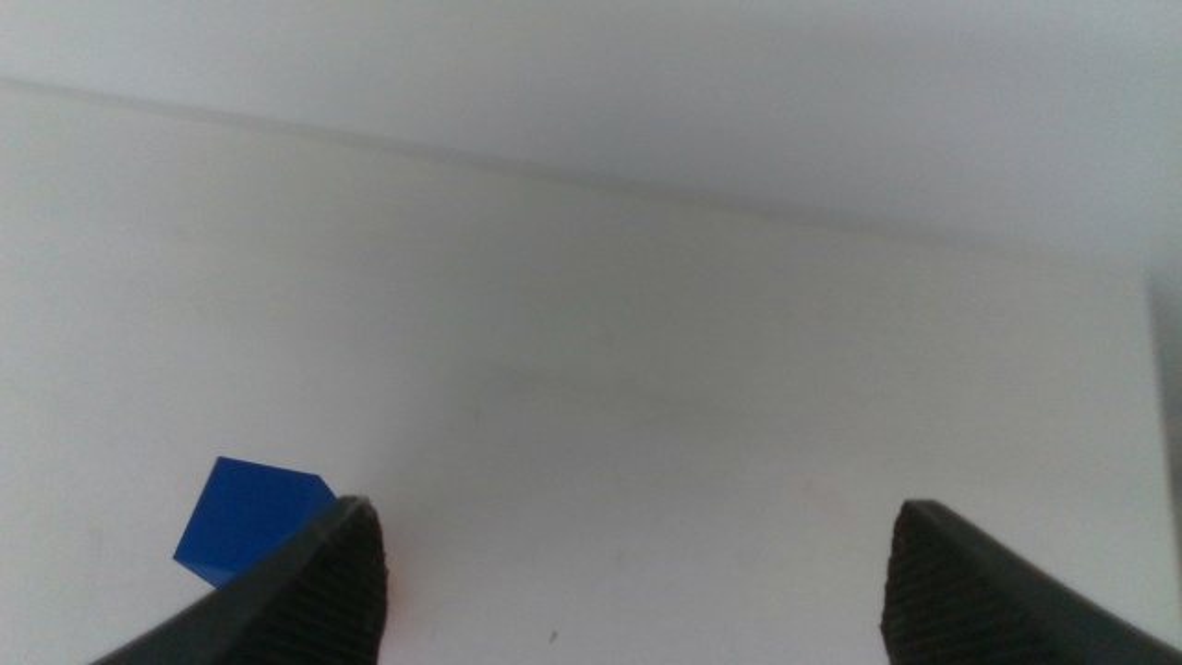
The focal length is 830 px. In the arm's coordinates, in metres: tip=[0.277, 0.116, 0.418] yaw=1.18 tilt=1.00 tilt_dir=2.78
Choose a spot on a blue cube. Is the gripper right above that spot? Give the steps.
Blue cube: pixel (253, 523)
Spot straight below the gripper: below the picture
Offset right in the picture ~ -0.164 m
Offset up in the picture ~ 0.108 m
Picture right, in the arm's axes = (cos(yaw), sin(yaw)) = (cos(1.18), sin(1.18)) = (0.381, 0.925)
Picture up, in the arm's axes = (-sin(yaw), cos(yaw)) = (-0.925, 0.381)
Move = offset right * picture right + offset up * picture up = -0.164 * (0.381, 0.925) + 0.108 * (-0.925, 0.381) = (-0.162, -0.111) m
Goal = tip + move = (0.277, 0.116) + (-0.162, -0.111) = (0.115, 0.005) m
Length of the move = sqrt((-0.162)**2 + (-0.111)**2) = 0.196 m
Lined up (within 0.02 m)? 0.196 >= 0.02, so no
